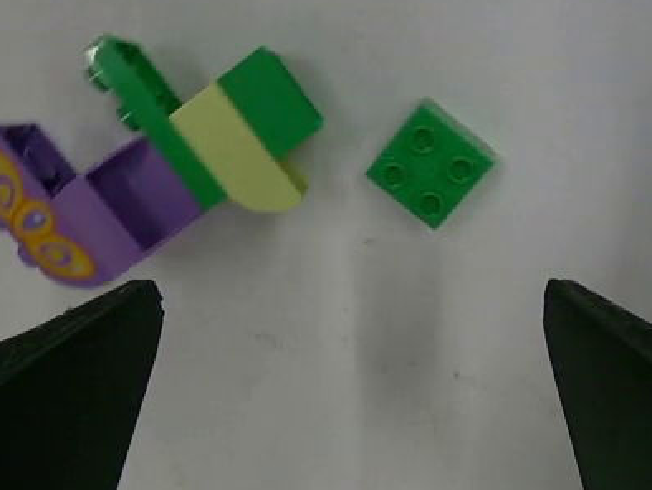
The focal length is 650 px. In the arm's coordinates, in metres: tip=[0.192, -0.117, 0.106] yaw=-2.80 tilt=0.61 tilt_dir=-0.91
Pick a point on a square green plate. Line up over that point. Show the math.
Square green plate: pixel (431, 163)
Where the gripper would land: (403, 203)
Gap right in the picture ≈ 0.009 m
Gap up in the picture ≈ 0.015 m
Picture right, in the arm's axes = (cos(yaw), sin(yaw)) = (cos(-2.80), sin(-2.80)) = (-0.942, -0.335)
Picture up, in the arm's axes = (-sin(yaw), cos(yaw)) = (0.335, -0.942)
Move = gap right × picture right + gap up × picture up = 0.009 × (-0.942, -0.335) + 0.015 × (0.335, -0.942) = (-0.003, -0.017) m
Goal = tip + move = (0.192, -0.117) + (-0.003, -0.017) = (0.189, -0.134) m
Length of the move = √((-0.003)² + (-0.017)²) = 0.017 m
Already lined up (within 0.02 m)? 0.017 < 0.02, so yes
